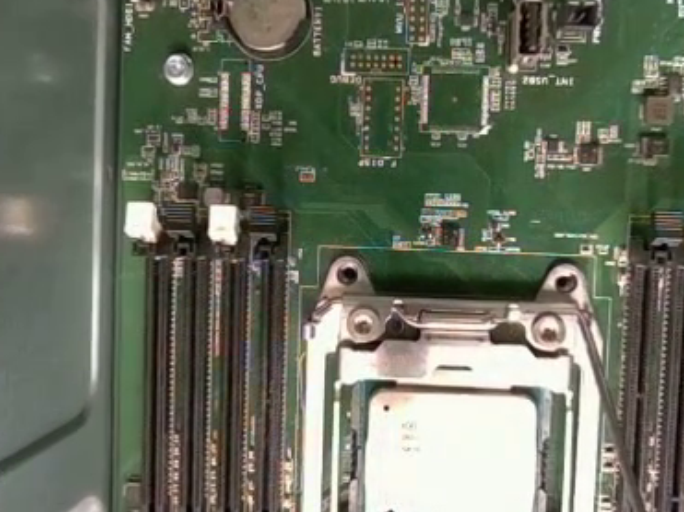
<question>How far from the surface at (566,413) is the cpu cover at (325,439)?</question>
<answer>6.2 cm.</answer>
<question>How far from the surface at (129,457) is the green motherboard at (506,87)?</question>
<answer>14.0 cm.</answer>
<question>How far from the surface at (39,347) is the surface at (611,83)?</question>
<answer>15.2 cm.</answer>
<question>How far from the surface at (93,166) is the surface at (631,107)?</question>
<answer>13.8 cm.</answer>
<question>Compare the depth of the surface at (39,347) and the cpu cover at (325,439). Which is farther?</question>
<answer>The cpu cover at (325,439).</answer>
